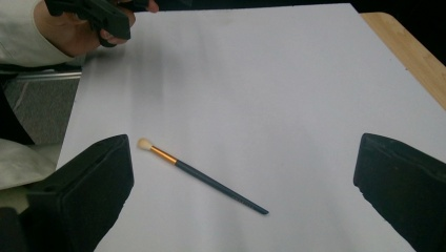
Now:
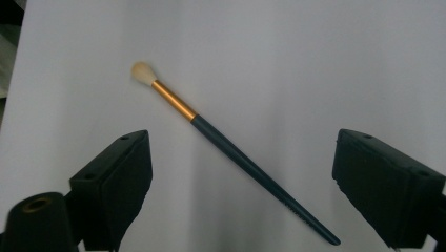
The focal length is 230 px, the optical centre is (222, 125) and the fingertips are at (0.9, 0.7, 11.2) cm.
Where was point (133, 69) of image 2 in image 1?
[138, 142]
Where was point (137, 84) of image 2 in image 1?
[140, 150]
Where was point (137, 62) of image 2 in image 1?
[141, 138]
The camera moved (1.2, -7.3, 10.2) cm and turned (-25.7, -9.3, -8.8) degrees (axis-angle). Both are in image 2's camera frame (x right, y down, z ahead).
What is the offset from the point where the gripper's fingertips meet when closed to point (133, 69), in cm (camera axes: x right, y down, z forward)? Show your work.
In image 1: (138, 142)
Lens distortion: small
Without the rotation = (138, 142) rotated by (25.7, 9.3, 8.8) degrees = (180, 25)
Parallax in x = 180 - 133 = 47 px
Pixels from centre = 180 - 222 = -42 px
Depth = (focal length × move right - pixels from centre × move ahead) / parallax = (230 × 1.2 - (-42) × 10.2) / 47 = (276 - (-428.4)) / 47 = 704.4 / 47 = 15.0 cm
Right of the camera = (x - centre x) × depth / focal length = (133 - 222) × 15.0 / 230 = -5.8 cm
Down from the camera = (y - centre y) × depth / focal length = (69 - 125) × 15.0 / 230 = -3.7 cm
Offset = (right, down, depth) - fingertips = (-5.8, -3.7, 15.0) - (0.9, 0.7, 11.2) = (-6.7, -4.4, 3.8) cm
Between the fingers? no
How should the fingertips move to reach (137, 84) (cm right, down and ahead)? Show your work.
In image 1: (140, 150)
Lens distortion: small
Without the rotation = (140, 150) rotated by (25.7, 9.3, 8.8) degrees = (182, 34)
Parallax in y = 34 - 84 = -50 px
Pixels from centre = 34 - 125 = -91 px
Depth = (focal length × move down - pixels from centre × move ahead) / parallax = (230 × (-7.3) - (-91) × 10.2) / (-50) = (-1679 - (-928.2)) / (-50) = -750.8 / (-50) = 15.0 cm
Right of the camera = (x - centre x) × depth / focal length = (137 - 222) × 15.0 / 230 = -5.5 cm
Down from the camera = (y - centre y) × depth / focal length = (84 - 125) × 15.0 / 230 = -2.7 cm
Offset = (right, down, depth) - fingertips = (-5.5, -2.7, 15.0) - (0.9, 0.7, 11.2) = (-6.4, -3.4, 3.8) cm
Between the fingers? no
